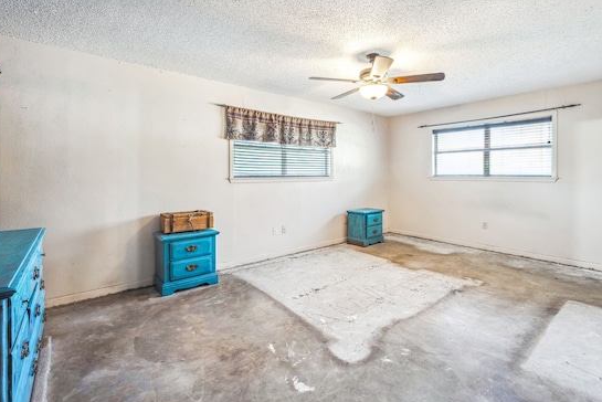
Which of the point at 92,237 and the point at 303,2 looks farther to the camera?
the point at 92,237

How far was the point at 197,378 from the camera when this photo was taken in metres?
1.88

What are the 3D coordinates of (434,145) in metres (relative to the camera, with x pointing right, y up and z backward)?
(2.46, 1.02, -5.18)

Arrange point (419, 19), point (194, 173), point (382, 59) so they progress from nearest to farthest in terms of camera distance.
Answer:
point (419, 19)
point (382, 59)
point (194, 173)

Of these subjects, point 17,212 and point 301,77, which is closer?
point 17,212

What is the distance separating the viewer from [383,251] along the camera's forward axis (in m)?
4.62

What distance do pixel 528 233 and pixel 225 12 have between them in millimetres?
4737

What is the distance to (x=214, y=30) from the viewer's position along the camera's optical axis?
2.45m

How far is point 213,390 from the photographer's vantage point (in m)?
1.77

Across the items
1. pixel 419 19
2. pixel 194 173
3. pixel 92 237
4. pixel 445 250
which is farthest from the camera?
pixel 445 250

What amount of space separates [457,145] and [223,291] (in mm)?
4356

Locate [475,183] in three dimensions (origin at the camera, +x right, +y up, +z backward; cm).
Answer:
(290, 29, -466)

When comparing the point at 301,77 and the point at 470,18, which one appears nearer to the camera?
the point at 470,18

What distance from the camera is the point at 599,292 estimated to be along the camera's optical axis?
9.38 ft

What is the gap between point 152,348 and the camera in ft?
7.21

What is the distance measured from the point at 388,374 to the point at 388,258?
8.16 ft

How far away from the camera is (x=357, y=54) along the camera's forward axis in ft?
9.20

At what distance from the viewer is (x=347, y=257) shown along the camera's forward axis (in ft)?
14.1

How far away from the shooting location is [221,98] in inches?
150

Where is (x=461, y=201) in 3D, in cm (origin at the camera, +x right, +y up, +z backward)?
(275, 0, -485)

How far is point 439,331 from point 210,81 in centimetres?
364

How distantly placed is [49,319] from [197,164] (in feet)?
6.43

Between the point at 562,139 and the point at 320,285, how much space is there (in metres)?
3.77
